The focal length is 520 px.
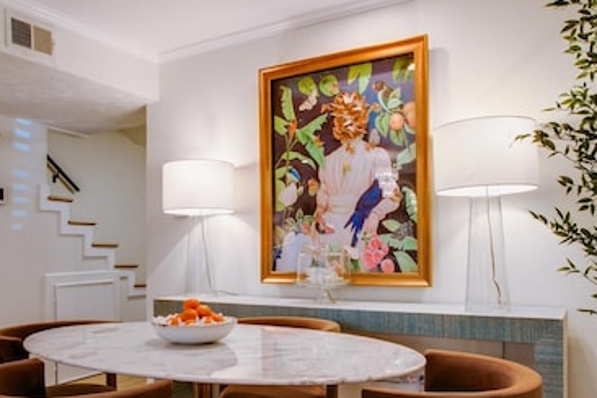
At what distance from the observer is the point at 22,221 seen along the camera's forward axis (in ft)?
13.4

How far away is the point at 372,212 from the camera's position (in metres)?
3.01

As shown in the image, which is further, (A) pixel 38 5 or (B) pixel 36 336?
(A) pixel 38 5

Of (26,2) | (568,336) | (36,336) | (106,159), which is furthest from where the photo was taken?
(106,159)

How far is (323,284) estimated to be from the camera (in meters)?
2.85

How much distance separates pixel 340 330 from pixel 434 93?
139cm

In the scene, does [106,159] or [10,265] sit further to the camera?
[106,159]

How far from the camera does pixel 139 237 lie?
5.58 m

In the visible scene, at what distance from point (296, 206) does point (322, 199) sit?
0.59 feet

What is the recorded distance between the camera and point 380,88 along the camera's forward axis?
3.06 meters

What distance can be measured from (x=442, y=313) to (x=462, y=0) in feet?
5.52

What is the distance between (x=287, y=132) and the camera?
3.32m

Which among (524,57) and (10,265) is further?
(10,265)

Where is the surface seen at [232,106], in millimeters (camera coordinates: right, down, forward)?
(-452, -608, 3565)

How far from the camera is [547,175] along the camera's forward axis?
104 inches

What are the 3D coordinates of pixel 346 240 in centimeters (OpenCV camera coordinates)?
(28, 25, 306)

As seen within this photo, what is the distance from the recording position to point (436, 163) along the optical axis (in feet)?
8.46

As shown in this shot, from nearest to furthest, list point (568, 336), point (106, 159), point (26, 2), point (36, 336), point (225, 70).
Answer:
point (36, 336)
point (568, 336)
point (26, 2)
point (225, 70)
point (106, 159)

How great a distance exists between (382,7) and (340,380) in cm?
248

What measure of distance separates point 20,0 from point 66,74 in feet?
1.48

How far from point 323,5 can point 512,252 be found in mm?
1773

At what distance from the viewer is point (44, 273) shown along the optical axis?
4204 mm

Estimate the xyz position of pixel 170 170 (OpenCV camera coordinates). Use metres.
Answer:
(-0.79, -0.17, 3.18)
